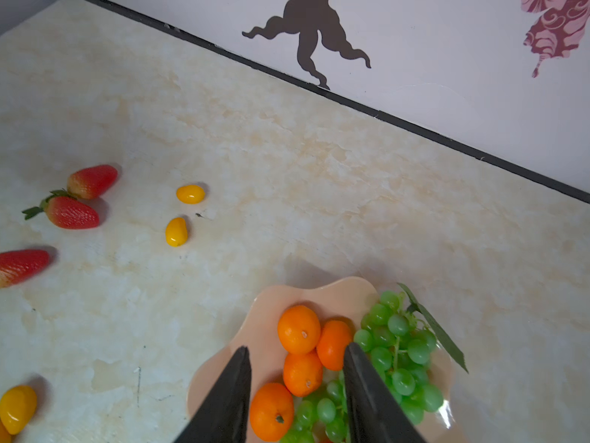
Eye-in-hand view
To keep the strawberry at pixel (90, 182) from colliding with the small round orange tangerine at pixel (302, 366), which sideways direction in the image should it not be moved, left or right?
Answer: right
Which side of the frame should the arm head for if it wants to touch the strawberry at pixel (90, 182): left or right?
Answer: left
